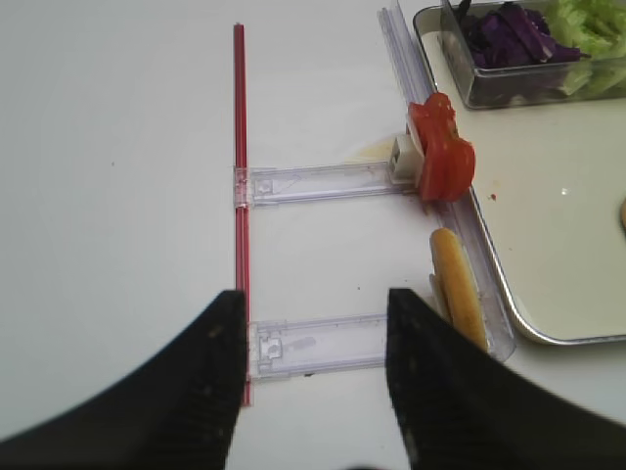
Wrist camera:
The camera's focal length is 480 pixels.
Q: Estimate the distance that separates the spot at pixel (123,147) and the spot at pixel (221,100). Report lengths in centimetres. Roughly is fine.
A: 10 cm
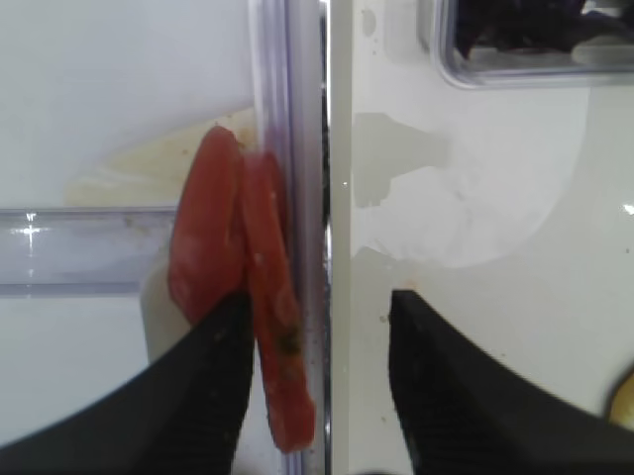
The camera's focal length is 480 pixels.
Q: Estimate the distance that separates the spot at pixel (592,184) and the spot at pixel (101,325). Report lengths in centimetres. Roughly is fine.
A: 19 cm
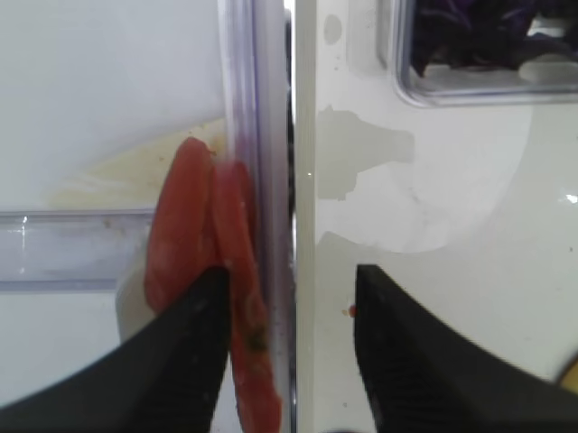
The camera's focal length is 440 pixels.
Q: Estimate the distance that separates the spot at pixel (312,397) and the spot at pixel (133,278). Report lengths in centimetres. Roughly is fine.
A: 12 cm
